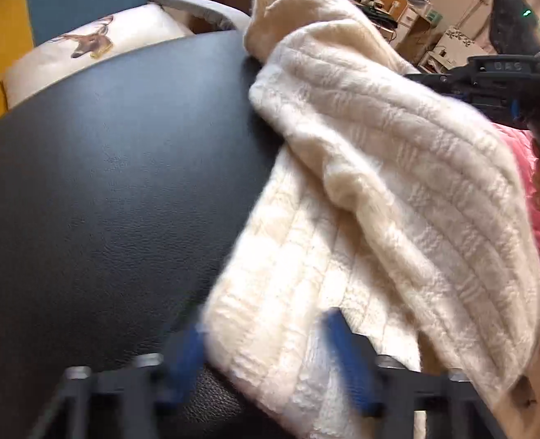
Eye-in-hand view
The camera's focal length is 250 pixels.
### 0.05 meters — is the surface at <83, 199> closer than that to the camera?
No.

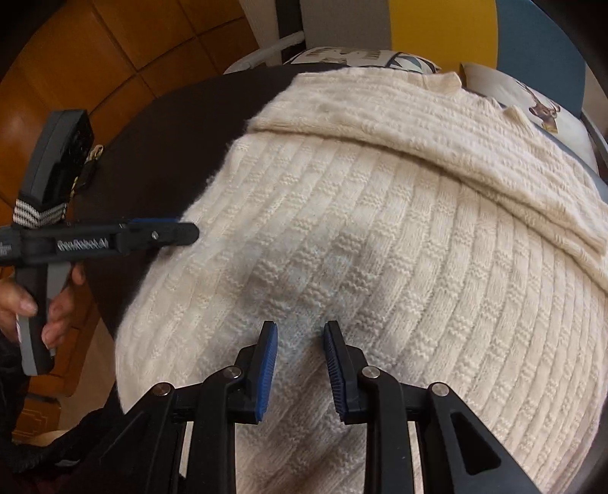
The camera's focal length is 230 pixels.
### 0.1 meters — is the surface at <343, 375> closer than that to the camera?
Yes.

